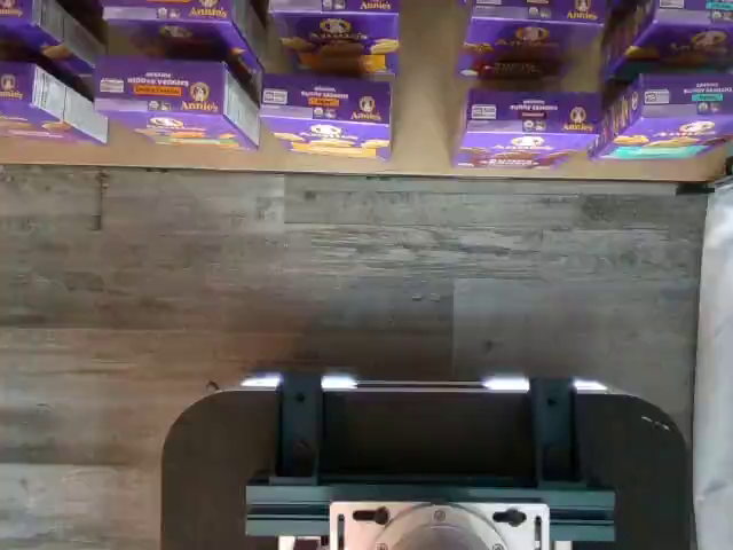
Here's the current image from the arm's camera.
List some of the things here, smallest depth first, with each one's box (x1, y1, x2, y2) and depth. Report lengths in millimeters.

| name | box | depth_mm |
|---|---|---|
| purple cracker box | [591, 73, 733, 159] | 722 |
| purple cracker box | [455, 88, 600, 167] | 727 |
| purple cracker box | [261, 74, 392, 159] | 732 |
| purple cracker box | [95, 58, 260, 149] | 737 |
| purple cracker box | [0, 62, 108, 143] | 757 |
| purple cracker box | [602, 0, 733, 81] | 758 |
| purple cracker box | [102, 0, 267, 97] | 772 |
| purple cracker box | [458, 0, 606, 78] | 776 |
| purple cracker box | [270, 0, 400, 74] | 797 |

